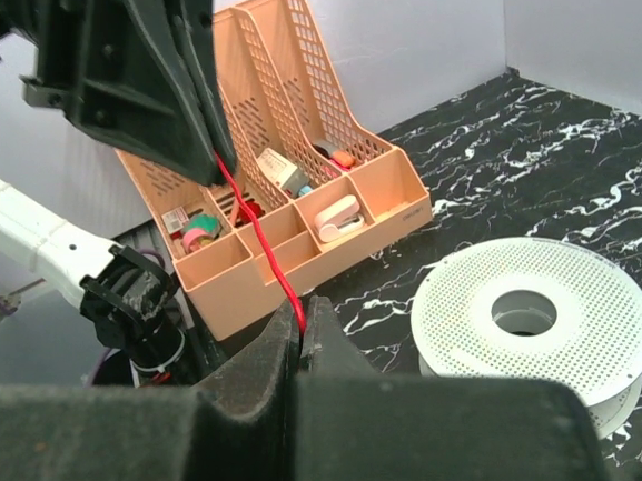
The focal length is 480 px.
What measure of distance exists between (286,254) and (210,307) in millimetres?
111

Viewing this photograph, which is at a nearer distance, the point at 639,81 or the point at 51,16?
the point at 51,16

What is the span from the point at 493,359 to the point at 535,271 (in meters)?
0.109

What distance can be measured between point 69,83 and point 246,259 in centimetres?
33.0

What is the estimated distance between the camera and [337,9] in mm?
777

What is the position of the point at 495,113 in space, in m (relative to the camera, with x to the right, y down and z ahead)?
(0.300, -0.218, 0.825)

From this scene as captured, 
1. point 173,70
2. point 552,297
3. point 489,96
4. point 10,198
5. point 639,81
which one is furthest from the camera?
point 489,96

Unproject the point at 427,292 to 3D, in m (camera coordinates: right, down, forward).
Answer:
(0.104, 0.051, 0.466)

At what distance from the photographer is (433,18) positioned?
85.3 cm

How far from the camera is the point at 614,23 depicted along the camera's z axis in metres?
0.719

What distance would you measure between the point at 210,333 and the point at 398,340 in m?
0.226

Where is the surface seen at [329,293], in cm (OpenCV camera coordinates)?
(1.1, 6.6, 59.5)

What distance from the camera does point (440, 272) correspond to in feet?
1.577

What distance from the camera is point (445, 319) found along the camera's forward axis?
43.5 centimetres

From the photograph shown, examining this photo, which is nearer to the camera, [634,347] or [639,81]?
[634,347]

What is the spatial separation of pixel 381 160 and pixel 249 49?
0.920 feet

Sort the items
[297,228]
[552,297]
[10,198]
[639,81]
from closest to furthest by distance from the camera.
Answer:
[552,297] → [10,198] → [297,228] → [639,81]

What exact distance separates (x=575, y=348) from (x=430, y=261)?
23.3 centimetres

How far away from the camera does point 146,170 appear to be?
764mm

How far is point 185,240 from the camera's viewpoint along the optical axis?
2.262 ft

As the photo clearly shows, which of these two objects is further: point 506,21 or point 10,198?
point 506,21

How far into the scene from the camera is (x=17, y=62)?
644 millimetres

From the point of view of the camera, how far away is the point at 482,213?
2.085 ft
